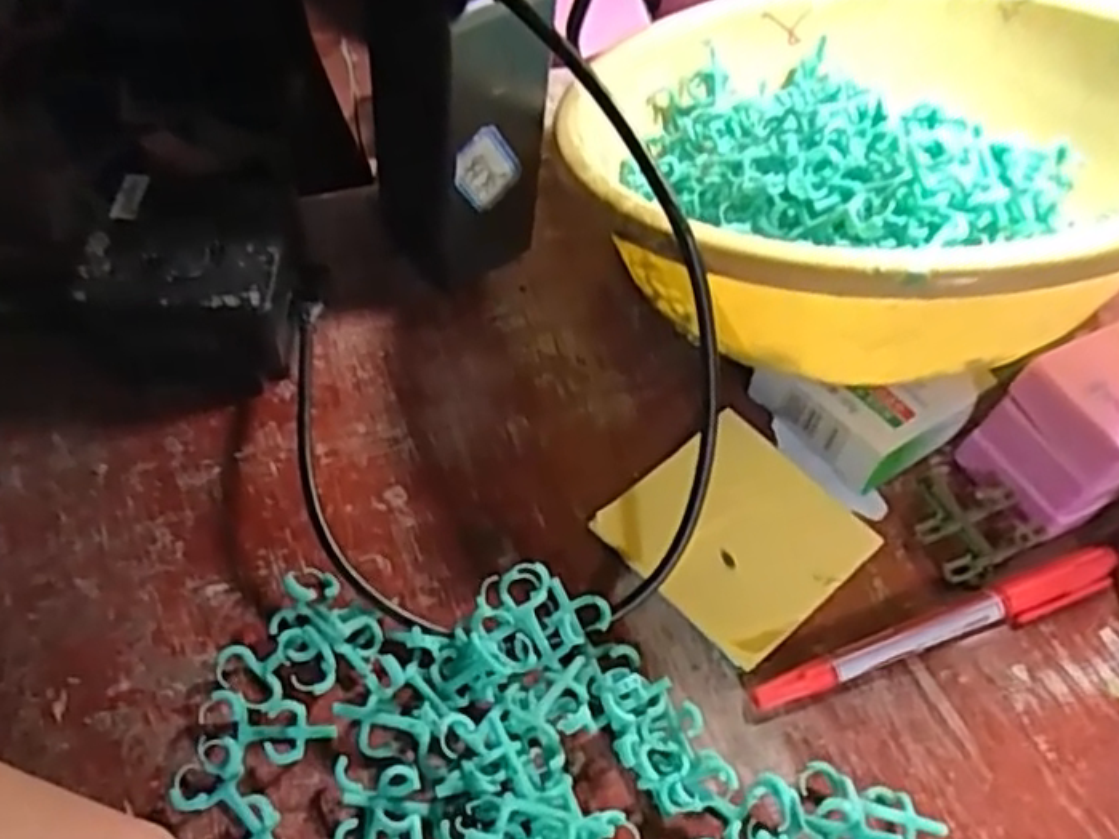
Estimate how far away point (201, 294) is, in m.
0.339
